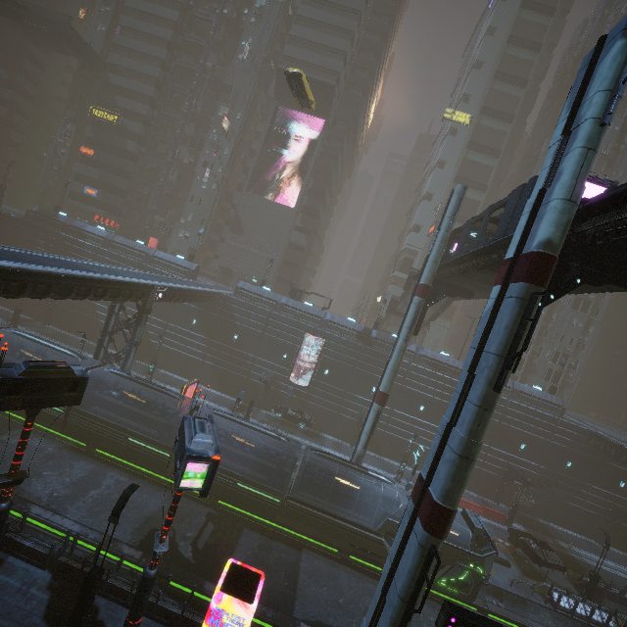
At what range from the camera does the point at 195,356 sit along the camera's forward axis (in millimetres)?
39656

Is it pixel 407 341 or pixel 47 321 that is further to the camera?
pixel 47 321

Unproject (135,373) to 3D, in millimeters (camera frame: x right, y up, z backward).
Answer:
(-20525, -6955, -36188)

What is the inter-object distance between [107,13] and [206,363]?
60.1m

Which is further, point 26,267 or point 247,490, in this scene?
point 247,490

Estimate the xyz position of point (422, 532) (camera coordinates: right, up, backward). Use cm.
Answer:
(376, -754, -1079)

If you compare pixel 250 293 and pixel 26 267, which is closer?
pixel 26 267

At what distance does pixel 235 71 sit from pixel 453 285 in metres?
51.4

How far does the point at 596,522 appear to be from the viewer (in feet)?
119

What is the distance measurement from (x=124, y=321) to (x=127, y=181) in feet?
118

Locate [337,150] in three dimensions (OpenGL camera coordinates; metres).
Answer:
(3.95, 26.81, -51.53)

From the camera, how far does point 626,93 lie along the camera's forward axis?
47.9 meters

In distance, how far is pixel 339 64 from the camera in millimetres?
45344

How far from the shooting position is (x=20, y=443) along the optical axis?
38.3 ft

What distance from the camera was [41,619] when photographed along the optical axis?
1214cm

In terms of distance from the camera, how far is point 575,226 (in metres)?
10.8

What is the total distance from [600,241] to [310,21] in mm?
54554

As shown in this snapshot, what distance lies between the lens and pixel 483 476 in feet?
122

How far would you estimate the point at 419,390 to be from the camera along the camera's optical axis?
123 feet

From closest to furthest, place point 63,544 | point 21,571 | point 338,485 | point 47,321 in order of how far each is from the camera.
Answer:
1. point 21,571
2. point 63,544
3. point 338,485
4. point 47,321

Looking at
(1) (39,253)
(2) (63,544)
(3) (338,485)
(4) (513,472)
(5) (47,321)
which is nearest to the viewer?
(2) (63,544)

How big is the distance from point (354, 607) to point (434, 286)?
21.8 meters

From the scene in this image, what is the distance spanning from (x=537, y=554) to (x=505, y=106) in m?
61.6
